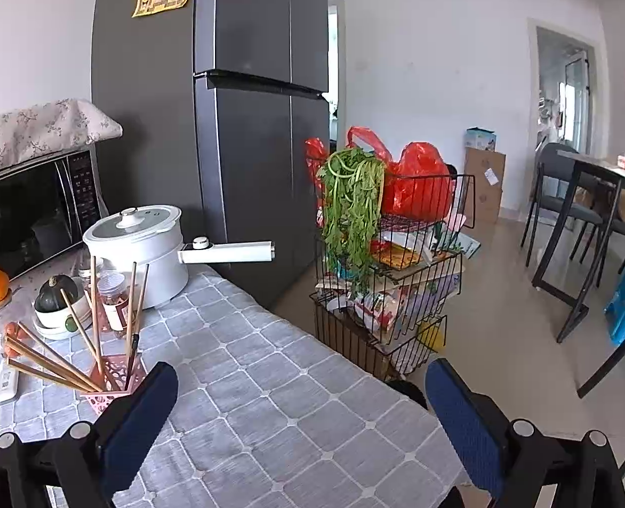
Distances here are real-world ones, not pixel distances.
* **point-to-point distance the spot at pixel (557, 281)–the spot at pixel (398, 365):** 1.39 m.
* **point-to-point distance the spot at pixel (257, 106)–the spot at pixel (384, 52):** 2.21 m.
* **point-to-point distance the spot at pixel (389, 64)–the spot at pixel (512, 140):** 1.28 m.
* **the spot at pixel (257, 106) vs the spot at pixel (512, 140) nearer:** The spot at pixel (257, 106).
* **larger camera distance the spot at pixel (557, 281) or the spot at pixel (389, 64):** The spot at pixel (389, 64).
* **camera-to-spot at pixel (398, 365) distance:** 0.74 m.
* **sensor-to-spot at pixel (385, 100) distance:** 2.52 m.
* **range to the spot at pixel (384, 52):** 2.32 m.
